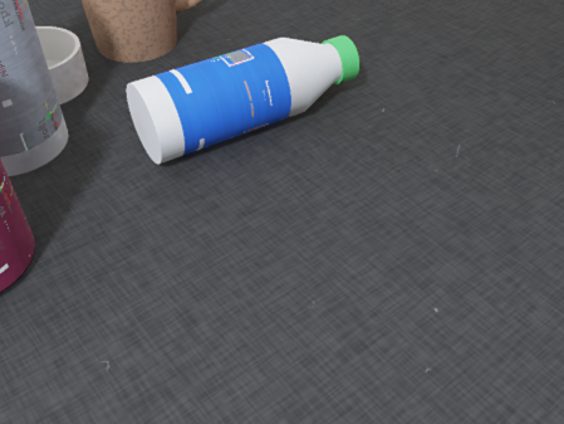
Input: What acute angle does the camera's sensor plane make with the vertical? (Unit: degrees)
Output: 43
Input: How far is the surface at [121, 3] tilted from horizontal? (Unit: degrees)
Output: 88
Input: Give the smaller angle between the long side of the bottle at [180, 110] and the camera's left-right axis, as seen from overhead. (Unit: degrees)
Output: 31
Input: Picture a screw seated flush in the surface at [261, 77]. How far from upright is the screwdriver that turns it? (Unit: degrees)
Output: 44
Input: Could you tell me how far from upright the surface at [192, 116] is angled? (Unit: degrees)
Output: 25
